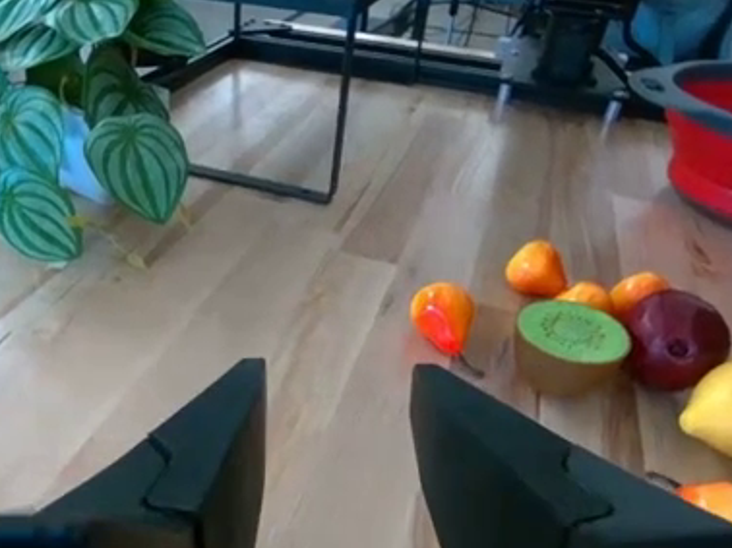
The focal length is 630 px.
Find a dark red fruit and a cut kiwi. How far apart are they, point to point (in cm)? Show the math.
Dark red fruit: pixel (674, 324), depth ≈ 28.7 cm
Cut kiwi: pixel (572, 341), depth ≈ 28.5 cm
Offset in the image plane ≈ 4.9 cm
Depth offset = 28.7 - 28.5 = 0.2 cm
Straight-line distance = sqrt(offset in the image plane^2 + depth offset^2) = sqrt(4.9^2 + 0.2^2) = 4.9 cm
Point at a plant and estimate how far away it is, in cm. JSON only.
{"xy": [72, 22], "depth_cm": 35.5}
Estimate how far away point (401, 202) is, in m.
0.459
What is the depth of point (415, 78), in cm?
70.6
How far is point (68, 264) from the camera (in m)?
0.371
